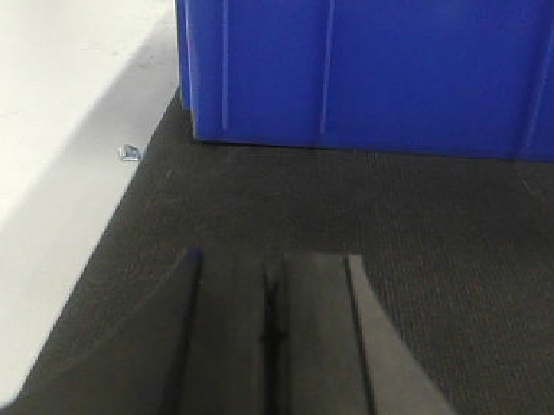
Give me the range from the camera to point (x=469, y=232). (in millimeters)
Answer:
409 millimeters
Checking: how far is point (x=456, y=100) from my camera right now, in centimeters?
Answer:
47.0 centimeters
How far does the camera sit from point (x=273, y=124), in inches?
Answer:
19.1 inches
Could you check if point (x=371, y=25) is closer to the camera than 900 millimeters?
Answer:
Yes
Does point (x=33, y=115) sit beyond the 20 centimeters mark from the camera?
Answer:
Yes
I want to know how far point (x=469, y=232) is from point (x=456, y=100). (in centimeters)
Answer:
10.5 centimeters
